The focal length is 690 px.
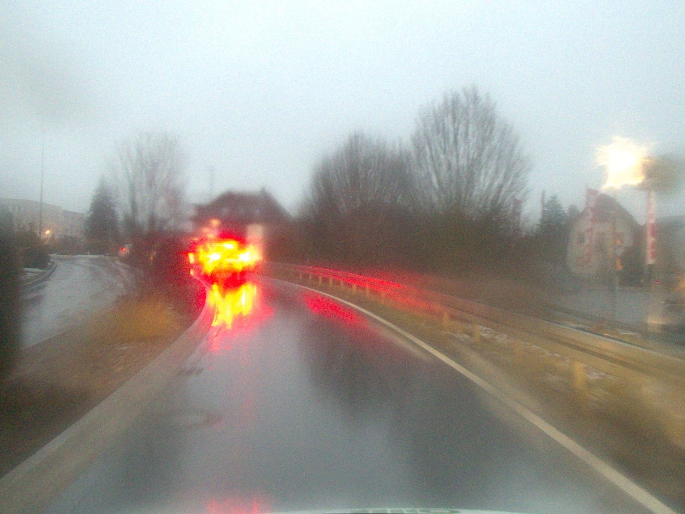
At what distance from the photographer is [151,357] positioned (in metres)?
8.86

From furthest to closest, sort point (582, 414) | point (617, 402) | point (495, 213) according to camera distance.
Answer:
point (495, 213), point (617, 402), point (582, 414)

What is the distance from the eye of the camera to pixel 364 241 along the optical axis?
1384 inches

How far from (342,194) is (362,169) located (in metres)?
1.49

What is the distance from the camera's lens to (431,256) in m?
23.6

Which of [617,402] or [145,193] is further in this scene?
[145,193]

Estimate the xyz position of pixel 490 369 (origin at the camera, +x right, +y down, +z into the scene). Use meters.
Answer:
(1.97, 1.43, 9.16)

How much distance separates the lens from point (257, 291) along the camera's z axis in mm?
42586

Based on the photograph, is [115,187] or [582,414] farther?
[115,187]

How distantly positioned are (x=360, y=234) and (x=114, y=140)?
22.2 metres

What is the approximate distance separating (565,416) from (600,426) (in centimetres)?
40

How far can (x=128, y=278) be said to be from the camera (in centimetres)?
1369

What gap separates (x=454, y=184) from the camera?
2228 centimetres

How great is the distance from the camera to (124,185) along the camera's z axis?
44.6ft

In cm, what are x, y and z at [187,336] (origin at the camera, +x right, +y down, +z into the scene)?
(-243, 119, 1096)

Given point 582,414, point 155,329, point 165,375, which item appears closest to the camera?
point 582,414

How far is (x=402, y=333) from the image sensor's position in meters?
13.7

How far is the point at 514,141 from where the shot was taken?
22421 millimetres

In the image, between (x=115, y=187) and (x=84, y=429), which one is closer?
(x=84, y=429)

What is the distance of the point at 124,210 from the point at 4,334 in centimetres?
824

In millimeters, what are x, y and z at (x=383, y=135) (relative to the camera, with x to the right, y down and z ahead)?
(2183, -6046, 36171)

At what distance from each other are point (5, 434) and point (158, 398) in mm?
1796

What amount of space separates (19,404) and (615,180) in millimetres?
5983
